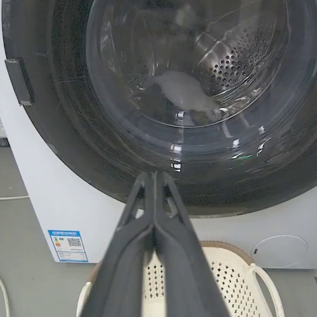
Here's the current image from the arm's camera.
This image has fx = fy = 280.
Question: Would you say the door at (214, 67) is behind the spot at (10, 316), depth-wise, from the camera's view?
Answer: no

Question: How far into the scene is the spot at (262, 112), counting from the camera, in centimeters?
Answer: 43.3 cm

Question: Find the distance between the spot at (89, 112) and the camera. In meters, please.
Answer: 0.419 m

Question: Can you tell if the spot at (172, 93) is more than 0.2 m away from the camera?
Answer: yes

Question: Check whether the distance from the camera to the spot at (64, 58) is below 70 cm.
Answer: yes

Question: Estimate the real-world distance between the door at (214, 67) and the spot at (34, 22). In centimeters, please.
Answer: 25.1 cm

